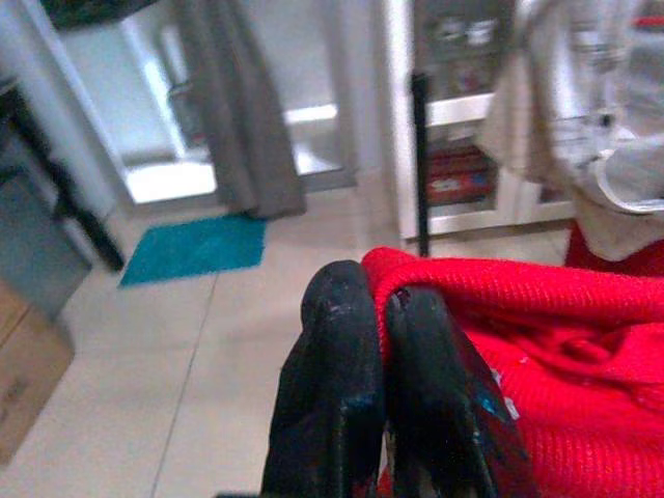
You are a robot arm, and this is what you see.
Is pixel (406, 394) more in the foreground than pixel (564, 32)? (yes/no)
Yes.
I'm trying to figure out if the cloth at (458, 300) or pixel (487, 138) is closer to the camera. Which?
The cloth at (458, 300).
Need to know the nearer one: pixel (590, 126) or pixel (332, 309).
Pixel (332, 309).
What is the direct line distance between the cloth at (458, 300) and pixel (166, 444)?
~1047 mm.
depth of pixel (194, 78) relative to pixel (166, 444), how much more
~241 mm.
